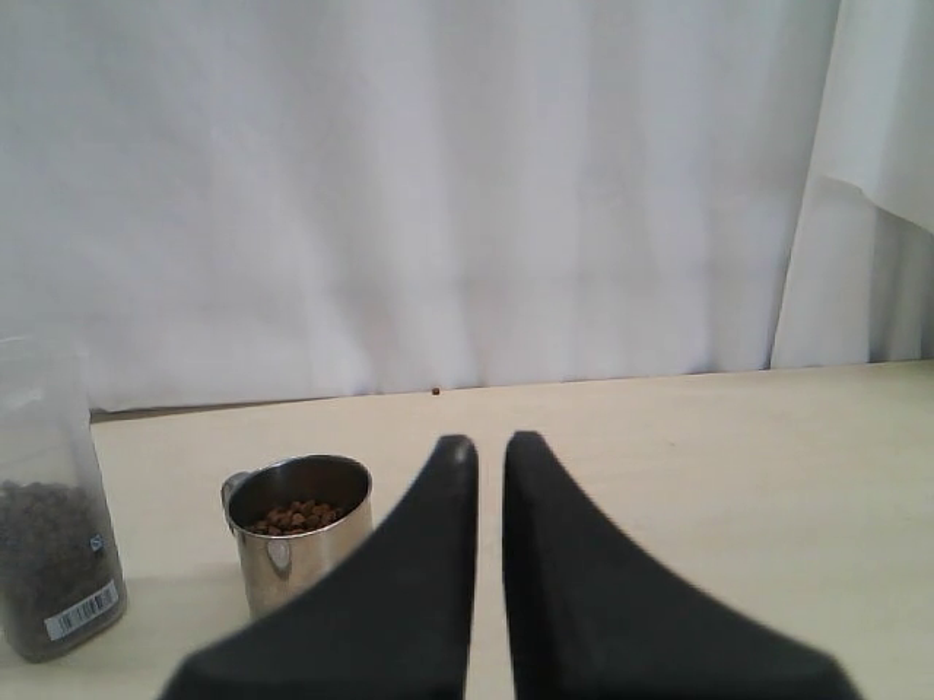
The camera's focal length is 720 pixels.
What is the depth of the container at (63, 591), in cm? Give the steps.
Real size ≈ 17.4 cm
Edges: (63, 350), (63, 654)
Size in pixels = 654 - 350 = 304 px
Distance from the camera = focal length × real size / size in pixels = 720 × 17.4 / 304 = 41.2 cm
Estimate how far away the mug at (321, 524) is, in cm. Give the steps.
Real size ≈ 7.3 cm
Edges: (238, 547), (369, 512)
Size in pixels = √((369 - 238)² + (547 - 512)²) = 136 px
Distance from the camera = focal length × real size / size in pixels = 720 × 7.3 / 136 = 38.6 cm
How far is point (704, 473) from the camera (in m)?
0.566
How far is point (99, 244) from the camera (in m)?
0.652
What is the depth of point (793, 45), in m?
0.649
